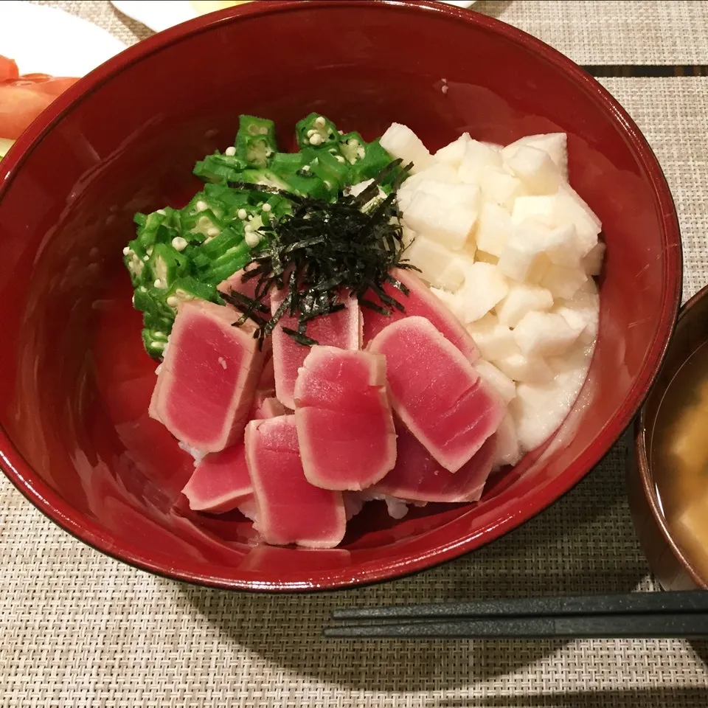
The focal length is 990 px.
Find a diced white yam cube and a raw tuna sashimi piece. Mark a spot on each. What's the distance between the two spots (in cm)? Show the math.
Diced white yam cube: pixel (577, 217), depth ≈ 25.4 cm
Raw tuna sashimi piece: pixel (207, 377), depth ≈ 25.5 cm
Difference in the image plane ≈ 10.3 cm
Depth difference = 25.5 - 25.4 = 0.1 cm
Distance = sqrt(difference in the image plane^2 + depth difference^2) = sqrt(10.3^2 + 0.1^2) = 10.3 cm
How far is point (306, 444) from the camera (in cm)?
23.8
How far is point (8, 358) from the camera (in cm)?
24.9
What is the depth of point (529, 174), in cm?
25.7
